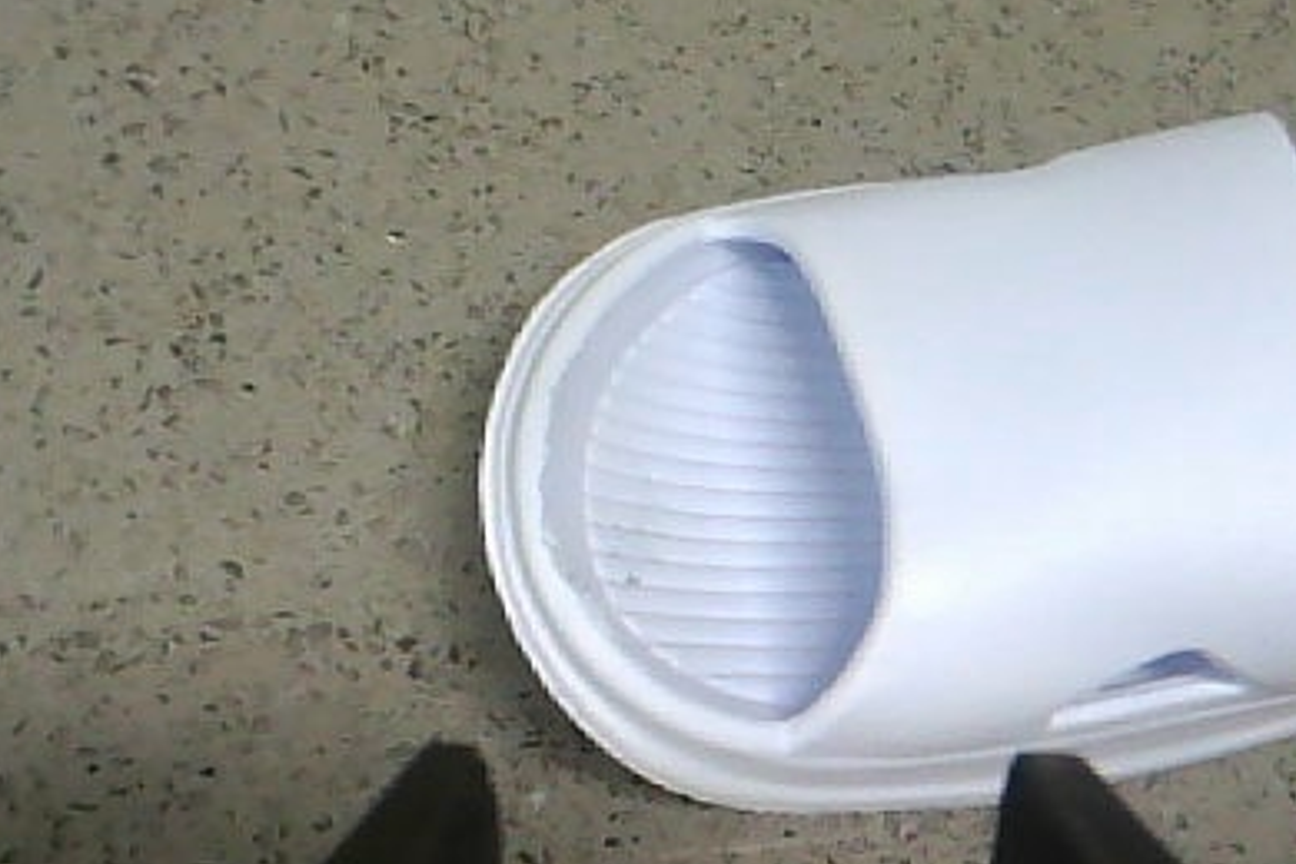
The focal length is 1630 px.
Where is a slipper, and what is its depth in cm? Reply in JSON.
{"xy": [1161, 450], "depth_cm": 22.2}
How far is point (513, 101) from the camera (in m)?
0.280
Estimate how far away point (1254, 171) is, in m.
0.247
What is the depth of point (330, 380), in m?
0.246
